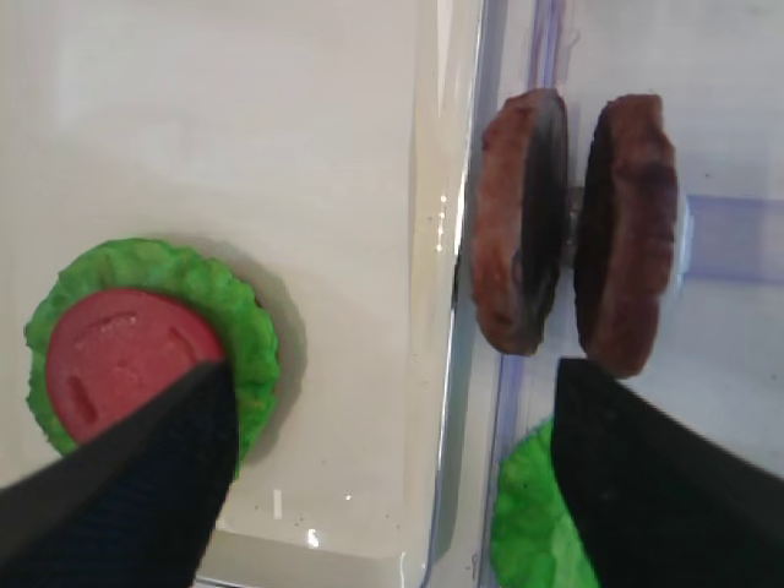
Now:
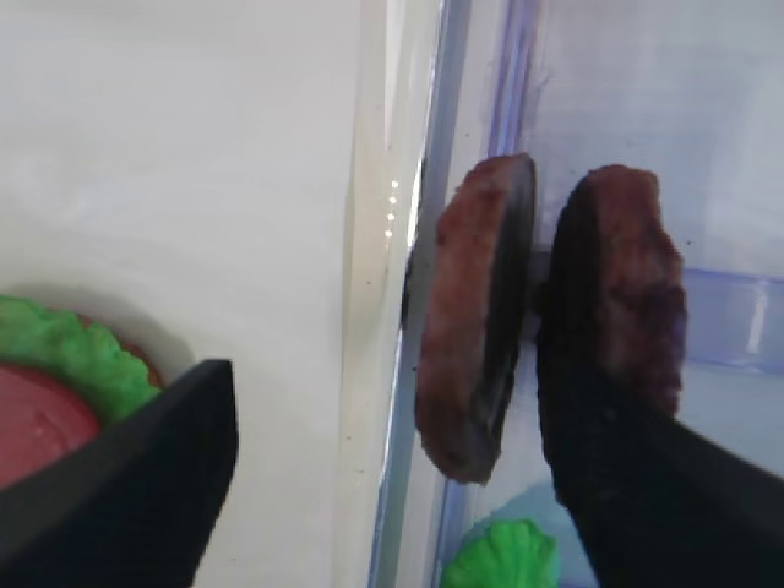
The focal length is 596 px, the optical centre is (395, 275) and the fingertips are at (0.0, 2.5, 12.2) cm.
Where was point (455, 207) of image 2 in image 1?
[496, 121]
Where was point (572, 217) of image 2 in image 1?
[596, 144]
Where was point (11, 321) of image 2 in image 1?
[146, 259]
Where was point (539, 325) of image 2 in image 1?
[576, 250]
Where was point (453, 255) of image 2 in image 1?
[495, 155]
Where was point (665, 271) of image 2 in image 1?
[660, 155]
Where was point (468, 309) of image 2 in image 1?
[507, 193]
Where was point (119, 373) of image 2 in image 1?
[232, 296]
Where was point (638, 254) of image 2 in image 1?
[639, 145]
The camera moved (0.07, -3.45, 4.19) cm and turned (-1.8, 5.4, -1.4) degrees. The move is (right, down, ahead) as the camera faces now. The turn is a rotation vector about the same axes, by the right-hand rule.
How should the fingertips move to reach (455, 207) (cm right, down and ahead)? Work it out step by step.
Same point in image 1: (496, 121)
Lens distortion: small
Corrected for the turn = (496, 121) rotated by (1.8, -5.4, 1.4) degrees = (444, 105)
Shift in y = 105 − 207 = -102 px
Pixels from centre = 105 − 275 = -170 px
Depth = (focal length × move down − pixels from centre × move ahead) ÷ shift = (596 × (-3.45) − (-170) × 4.19) ÷ (-102) = (-2056.2 − (-712.3)) ÷ (-102) = -1343.9 ÷ (-102) = 13.2 cm
Right of the camera = (x − centre x) × depth ÷ focal length = (455 − 395) × 13.2 ÷ 596 = 1.3 cm
Down from the camera = (y − centre y) × depth ÷ focal length = (207 − 275) × 13.2 ÷ 596 = -1.5 cm
From the fingertips = (right, down, depth) − fingertips = (1.3, -1.5, 13.2) − (0.0, 2.5, 12.2) = (1.3, -4.0, 1.0) cm
Is that point where the fingertips would close? no
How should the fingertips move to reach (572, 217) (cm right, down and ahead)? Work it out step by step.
Same point in image 1: (596, 144)
Lens distortion: small
Corrected for the turn = (596, 144) rotated by (1.8, -5.4, 1.4) degrees = (540, 132)
Shift in y = 132 − 217 = -85 px
Pixels from centre = 132 − 275 = -143 px
Depth = (focal length × move down − pixels from centre × move ahead) ÷ shift = (596 × (-3.45) − (-143) × 4.19) ÷ (-85) = (-2056.2 − (-599.17)) ÷ (-85) = -1457.03 ÷ (-85) = 17.1 cm
Right of the camera = (x − centre x) × depth ÷ focal length = (572 − 395) × 17.1 ÷ 596 = 5.1 cm
Down from the camera = (y − centre y) × depth ÷ focal length = (217 − 275) × 17.1 ÷ 596 = -1.7 cm
From the fingertips = (right, down, depth) − fingertips = (5.1, -1.7, 17.1) − (0.0, 2.5, 12.2) = (5.1, -4.2, 4.9) cm
Is that point where the fingertips would close? no
